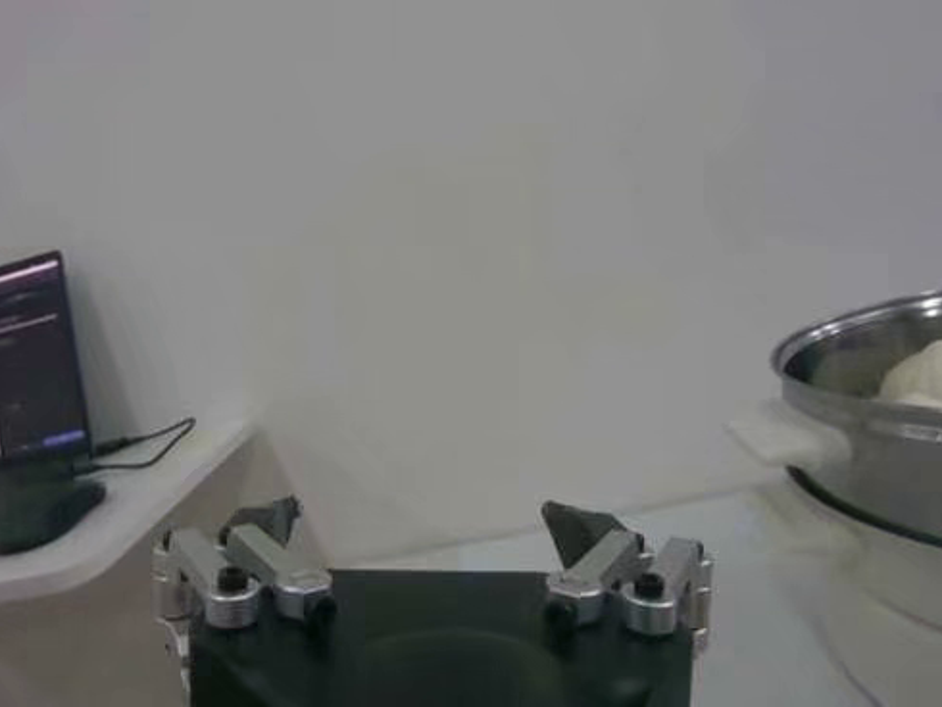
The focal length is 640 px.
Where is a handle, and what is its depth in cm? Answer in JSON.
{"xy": [783, 435], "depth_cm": 37.2}
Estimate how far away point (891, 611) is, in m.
0.356
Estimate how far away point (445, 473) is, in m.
0.751
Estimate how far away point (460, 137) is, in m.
0.690
